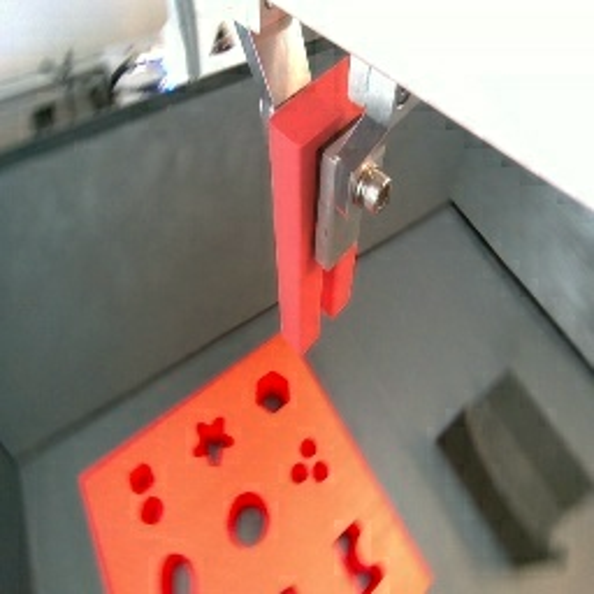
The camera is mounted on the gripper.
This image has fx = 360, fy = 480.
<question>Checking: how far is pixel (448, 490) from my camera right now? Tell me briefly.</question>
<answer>39.5 centimetres or so.</answer>
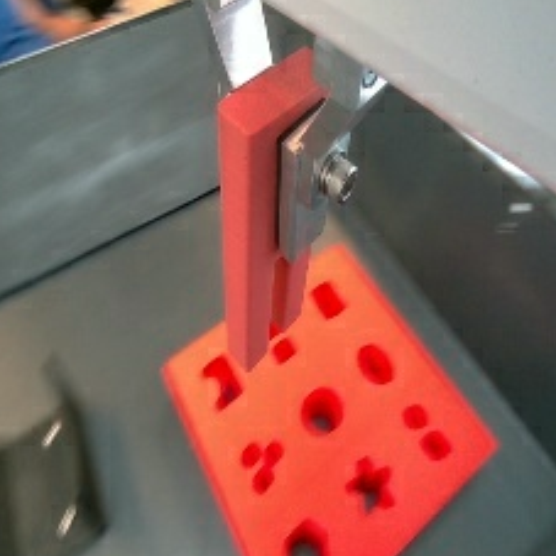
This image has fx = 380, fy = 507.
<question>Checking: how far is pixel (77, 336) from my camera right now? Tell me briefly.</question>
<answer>46.4 centimetres or so.</answer>
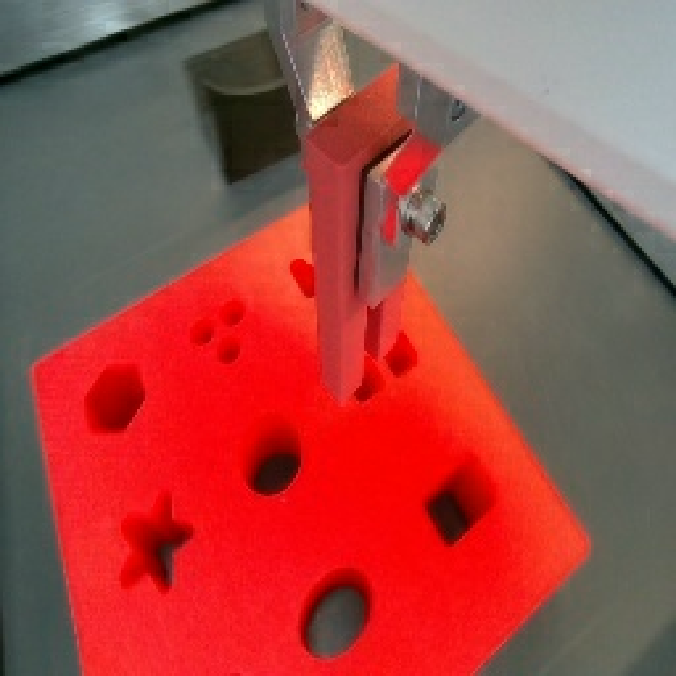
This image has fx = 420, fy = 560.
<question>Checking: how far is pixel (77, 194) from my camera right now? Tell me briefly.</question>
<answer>37.7 centimetres or so.</answer>
